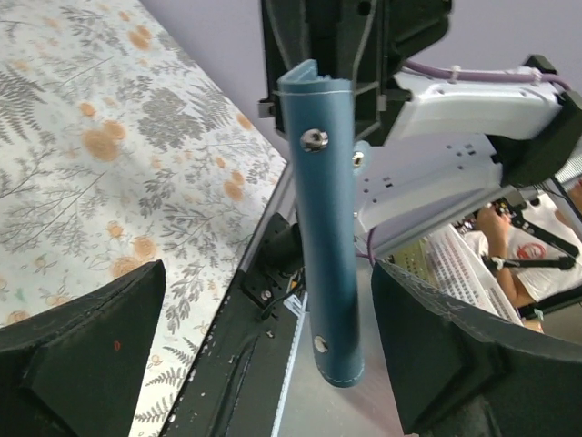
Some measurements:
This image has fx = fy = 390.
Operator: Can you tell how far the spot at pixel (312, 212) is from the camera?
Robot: 11.7 centimetres
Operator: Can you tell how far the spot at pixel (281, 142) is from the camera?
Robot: 84.5 centimetres
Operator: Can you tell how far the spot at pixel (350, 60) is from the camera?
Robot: 19.1 centimetres
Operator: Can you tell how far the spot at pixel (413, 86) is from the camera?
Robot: 36.4 centimetres
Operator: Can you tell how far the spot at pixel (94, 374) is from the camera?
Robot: 8.7 centimetres
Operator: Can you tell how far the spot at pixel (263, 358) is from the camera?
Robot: 48.4 centimetres
